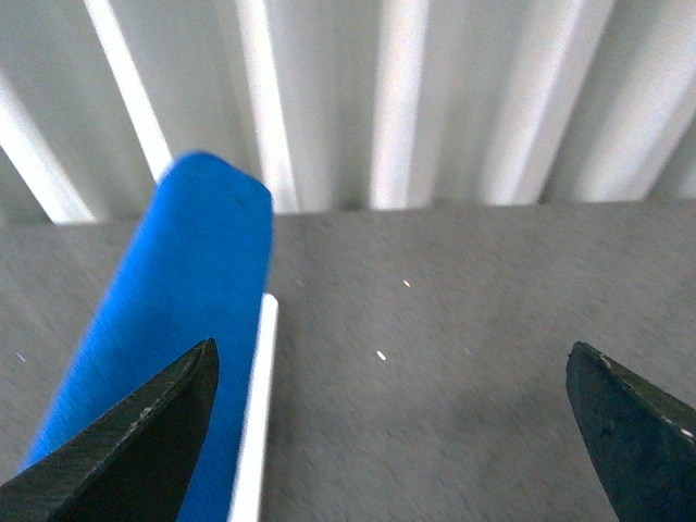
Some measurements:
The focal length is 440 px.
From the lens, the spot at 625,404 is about 3.2 inches away.
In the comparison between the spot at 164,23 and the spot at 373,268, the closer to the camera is the spot at 164,23.
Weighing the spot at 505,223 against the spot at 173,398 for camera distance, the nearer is the spot at 173,398.
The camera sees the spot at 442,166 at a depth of 22.8 inches.
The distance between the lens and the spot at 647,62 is 19.2 inches.
